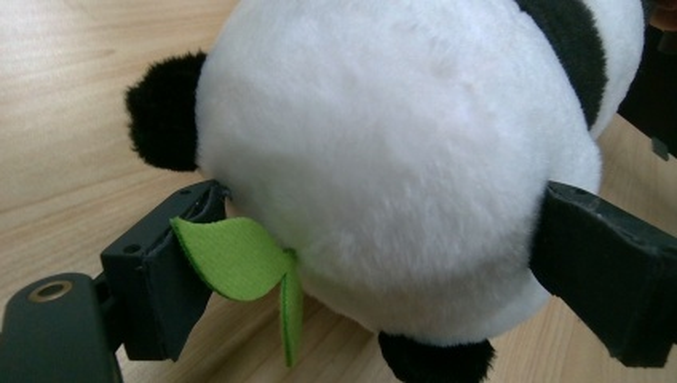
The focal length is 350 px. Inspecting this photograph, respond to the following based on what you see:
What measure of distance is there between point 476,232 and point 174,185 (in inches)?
4.85

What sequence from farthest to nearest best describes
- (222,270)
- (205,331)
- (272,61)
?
1. (205,331)
2. (272,61)
3. (222,270)

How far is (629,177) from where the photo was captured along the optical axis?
1.133ft

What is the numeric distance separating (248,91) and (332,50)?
0.083ft

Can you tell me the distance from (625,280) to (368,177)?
5.2 centimetres

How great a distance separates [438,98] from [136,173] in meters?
0.12

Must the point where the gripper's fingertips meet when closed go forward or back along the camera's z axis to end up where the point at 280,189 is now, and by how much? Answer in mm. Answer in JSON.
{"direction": "back", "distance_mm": 19}

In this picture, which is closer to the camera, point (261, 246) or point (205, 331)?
point (261, 246)

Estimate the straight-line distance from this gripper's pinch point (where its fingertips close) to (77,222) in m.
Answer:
0.10

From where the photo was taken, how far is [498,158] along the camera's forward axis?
0.270 ft

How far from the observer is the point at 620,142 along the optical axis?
1.290 ft

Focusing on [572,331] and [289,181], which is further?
[572,331]

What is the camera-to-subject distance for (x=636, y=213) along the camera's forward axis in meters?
0.30

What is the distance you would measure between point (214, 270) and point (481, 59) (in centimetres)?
8.2

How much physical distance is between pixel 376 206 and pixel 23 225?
12.2 centimetres

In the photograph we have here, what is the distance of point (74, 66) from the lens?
16.2cm

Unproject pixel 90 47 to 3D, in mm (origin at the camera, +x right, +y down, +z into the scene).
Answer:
(-125, -73, 173)

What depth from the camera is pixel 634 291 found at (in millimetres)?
61

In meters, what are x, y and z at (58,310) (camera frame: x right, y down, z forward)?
(-0.045, 0.019, 0.056)

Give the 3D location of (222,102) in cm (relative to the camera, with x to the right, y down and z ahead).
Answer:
(-3.2, -2.5, 9.8)

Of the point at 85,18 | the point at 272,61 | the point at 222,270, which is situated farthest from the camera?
the point at 85,18

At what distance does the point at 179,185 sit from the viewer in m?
0.15

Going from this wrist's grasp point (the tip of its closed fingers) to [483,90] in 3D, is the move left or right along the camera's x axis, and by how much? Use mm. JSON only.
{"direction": "right", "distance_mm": 26}

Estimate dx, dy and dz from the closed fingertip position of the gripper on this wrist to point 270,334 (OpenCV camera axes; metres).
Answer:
(-0.035, 0.046, 0.015)

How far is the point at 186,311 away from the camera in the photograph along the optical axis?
7.4 cm

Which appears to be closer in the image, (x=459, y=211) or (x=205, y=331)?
(x=459, y=211)

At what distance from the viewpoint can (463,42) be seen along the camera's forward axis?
0.289ft
